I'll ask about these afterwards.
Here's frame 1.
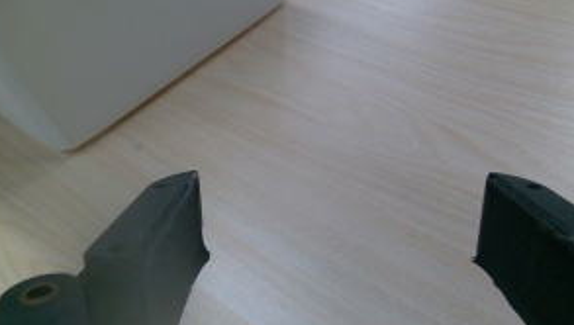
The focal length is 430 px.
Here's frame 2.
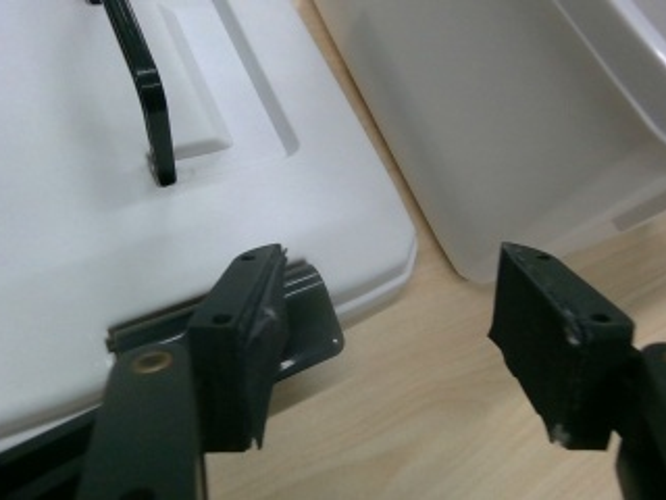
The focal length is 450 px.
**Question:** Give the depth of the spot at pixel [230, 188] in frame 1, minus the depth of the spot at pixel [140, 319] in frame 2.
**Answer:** 8.0 centimeters

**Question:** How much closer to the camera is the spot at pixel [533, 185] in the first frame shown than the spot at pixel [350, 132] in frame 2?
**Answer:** 11.3 centimeters

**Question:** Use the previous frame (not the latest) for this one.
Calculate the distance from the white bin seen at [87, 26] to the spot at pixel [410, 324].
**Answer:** 21.3 centimeters

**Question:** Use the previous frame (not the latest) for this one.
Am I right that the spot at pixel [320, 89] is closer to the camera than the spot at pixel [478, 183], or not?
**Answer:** no

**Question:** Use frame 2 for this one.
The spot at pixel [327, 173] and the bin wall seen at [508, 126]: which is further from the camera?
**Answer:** the spot at pixel [327, 173]

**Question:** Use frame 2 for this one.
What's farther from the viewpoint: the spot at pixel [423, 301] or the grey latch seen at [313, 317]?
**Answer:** the spot at pixel [423, 301]

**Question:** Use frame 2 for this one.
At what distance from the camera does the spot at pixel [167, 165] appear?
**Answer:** 16.0 centimeters

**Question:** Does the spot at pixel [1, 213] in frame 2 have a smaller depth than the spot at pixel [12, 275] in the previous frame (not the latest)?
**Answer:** yes

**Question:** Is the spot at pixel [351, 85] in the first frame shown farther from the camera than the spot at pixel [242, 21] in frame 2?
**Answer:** yes

